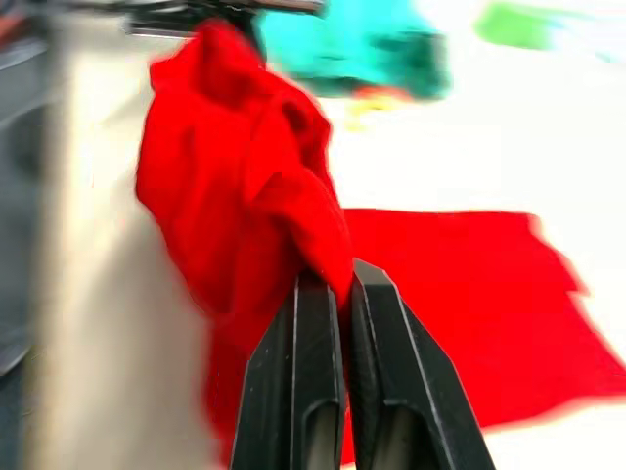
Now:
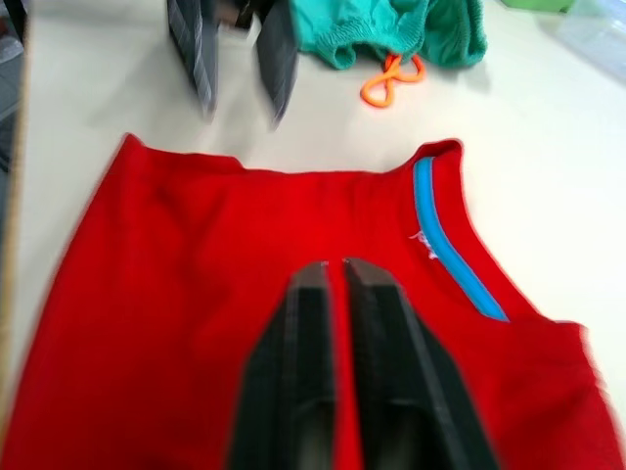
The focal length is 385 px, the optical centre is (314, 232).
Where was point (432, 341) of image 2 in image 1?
on the gripper
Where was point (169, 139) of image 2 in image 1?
hidden
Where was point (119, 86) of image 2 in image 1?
[121, 107]
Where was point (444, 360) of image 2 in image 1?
on the gripper
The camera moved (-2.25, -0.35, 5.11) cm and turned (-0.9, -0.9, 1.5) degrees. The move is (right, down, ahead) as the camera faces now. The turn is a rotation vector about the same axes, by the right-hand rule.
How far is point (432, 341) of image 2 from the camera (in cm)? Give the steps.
In image 1: it moves with the camera, so can't triangulate
Depth by eye ≈ 6.8 cm
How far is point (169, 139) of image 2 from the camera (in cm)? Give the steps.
In image 1: hidden, so can't triangulate
Depth by eye ≈ 22.7 cm
